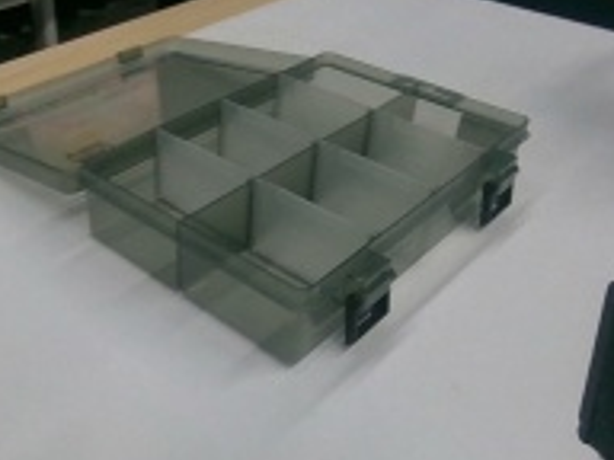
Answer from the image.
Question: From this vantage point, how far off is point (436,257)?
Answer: 13.9 inches.

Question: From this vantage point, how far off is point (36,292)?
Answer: 11.6 inches.

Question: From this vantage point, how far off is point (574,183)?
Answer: 16.7 inches.

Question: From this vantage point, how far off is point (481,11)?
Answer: 25.2 inches.

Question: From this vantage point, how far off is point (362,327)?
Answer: 11.4 inches.

